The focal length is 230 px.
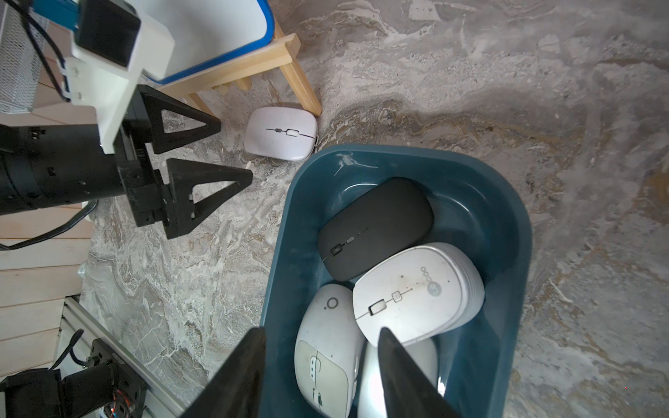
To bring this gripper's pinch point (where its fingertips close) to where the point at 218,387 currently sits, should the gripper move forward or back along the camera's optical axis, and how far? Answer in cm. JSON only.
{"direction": "back", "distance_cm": 3.2}

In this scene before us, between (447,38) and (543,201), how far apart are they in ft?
0.513

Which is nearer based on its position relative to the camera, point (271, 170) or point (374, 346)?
point (374, 346)

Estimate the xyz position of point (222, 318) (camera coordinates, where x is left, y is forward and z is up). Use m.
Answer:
(0.136, 0.323, -0.145)

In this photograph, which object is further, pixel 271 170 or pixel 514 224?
pixel 271 170

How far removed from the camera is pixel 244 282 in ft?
1.018

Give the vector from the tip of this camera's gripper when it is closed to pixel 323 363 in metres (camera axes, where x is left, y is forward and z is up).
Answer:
(-0.001, 0.107, -0.076)

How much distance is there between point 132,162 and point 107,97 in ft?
0.143

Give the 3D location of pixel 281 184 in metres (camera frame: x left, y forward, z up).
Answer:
(0.051, 0.298, 0.025)

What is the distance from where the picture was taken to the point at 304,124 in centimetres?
26.3

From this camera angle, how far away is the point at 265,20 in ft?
0.641

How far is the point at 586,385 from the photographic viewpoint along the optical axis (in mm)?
154

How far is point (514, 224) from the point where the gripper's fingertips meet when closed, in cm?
12.4

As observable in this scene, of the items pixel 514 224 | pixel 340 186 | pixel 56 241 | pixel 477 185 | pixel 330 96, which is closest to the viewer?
pixel 514 224

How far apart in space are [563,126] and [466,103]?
0.067m

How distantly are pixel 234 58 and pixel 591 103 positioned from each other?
29.4cm

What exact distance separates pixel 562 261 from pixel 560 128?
0.298 ft

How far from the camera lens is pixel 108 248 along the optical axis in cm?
51.7

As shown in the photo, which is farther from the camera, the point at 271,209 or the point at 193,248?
the point at 193,248

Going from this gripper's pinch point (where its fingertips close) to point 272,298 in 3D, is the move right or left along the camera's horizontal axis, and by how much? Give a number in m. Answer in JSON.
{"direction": "left", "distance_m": 0.044}

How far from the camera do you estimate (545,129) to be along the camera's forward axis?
17.7cm

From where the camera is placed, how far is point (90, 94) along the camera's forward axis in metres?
0.169

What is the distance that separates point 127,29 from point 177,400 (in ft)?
1.440

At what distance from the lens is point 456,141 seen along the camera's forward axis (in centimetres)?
20.6

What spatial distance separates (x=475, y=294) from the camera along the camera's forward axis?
165mm

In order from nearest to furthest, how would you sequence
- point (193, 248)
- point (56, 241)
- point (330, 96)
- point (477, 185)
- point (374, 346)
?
point (477, 185) < point (374, 346) < point (330, 96) < point (193, 248) < point (56, 241)

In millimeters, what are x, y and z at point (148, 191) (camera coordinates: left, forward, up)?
(139, 189, 11)
